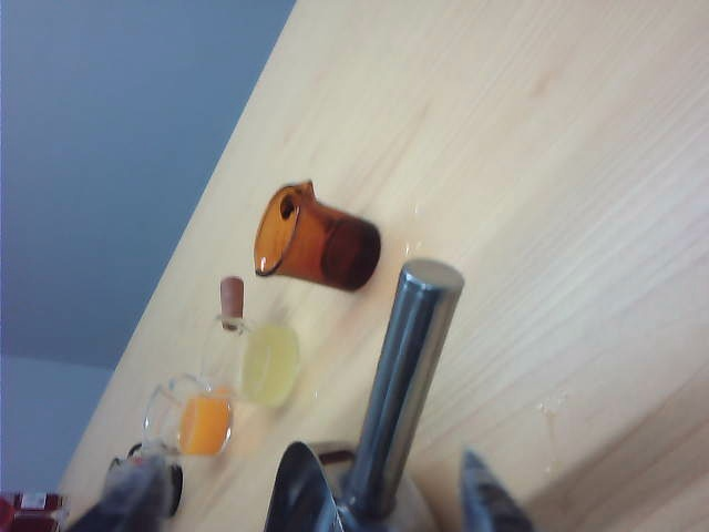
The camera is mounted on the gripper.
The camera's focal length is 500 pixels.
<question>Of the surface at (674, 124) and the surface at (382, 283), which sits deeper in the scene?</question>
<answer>The surface at (382, 283) is deeper.</answer>
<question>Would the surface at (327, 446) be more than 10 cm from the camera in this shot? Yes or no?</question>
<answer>yes</answer>
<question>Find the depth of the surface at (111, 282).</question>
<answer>I'd estimate 216.5 cm.</answer>
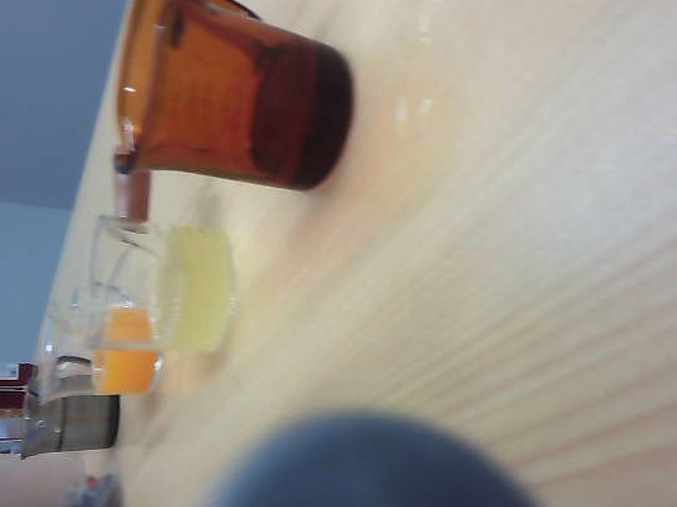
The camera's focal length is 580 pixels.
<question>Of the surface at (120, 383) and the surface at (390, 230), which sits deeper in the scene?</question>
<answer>The surface at (120, 383) is deeper.</answer>
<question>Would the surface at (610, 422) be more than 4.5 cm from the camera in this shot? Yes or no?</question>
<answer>yes</answer>
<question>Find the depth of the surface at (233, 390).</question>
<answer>I'd estimate 24.9 cm.</answer>
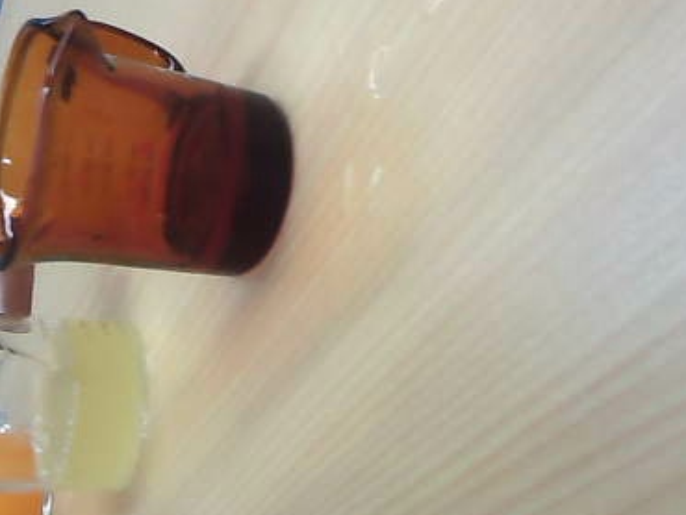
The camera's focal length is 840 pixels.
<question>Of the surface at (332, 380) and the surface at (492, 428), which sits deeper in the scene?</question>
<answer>The surface at (332, 380) is deeper.</answer>
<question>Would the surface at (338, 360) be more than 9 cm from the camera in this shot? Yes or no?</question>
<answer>yes</answer>
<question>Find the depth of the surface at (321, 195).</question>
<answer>I'd estimate 19.6 cm.</answer>
